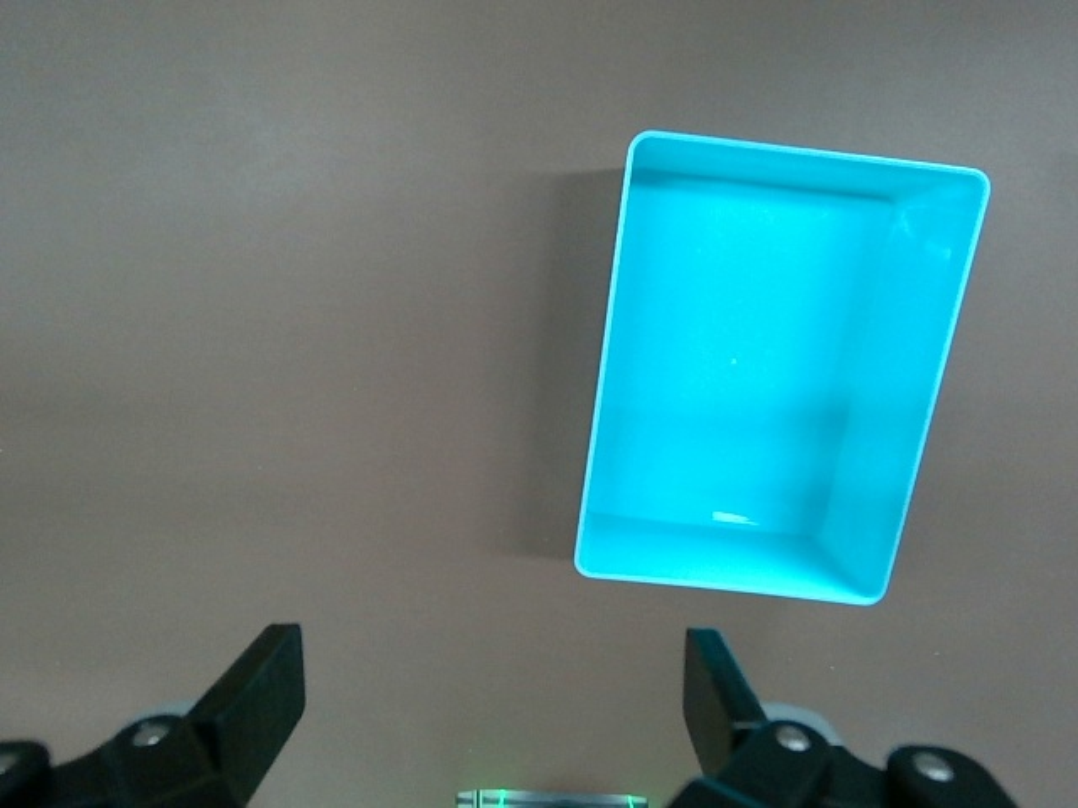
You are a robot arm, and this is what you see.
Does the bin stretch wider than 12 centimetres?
yes
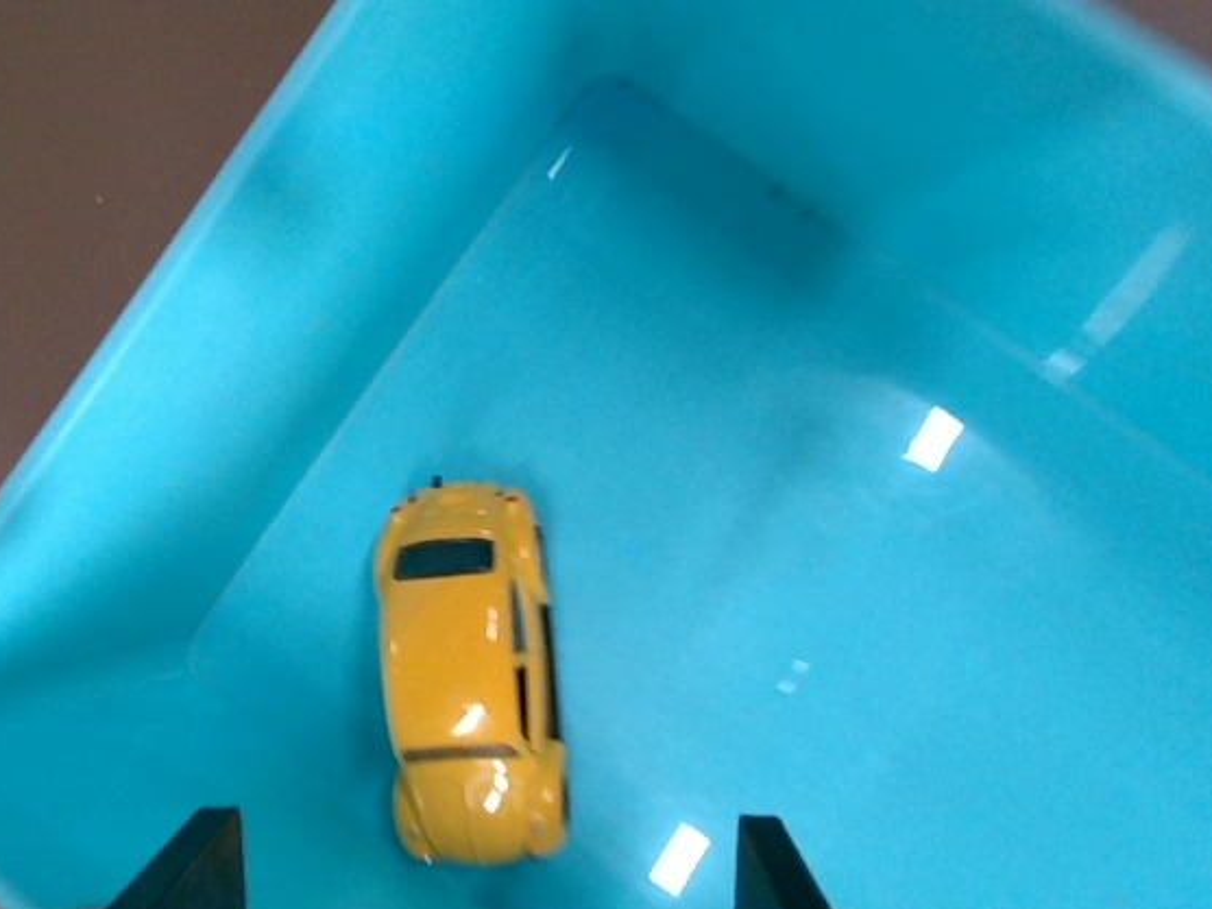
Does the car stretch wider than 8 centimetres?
no
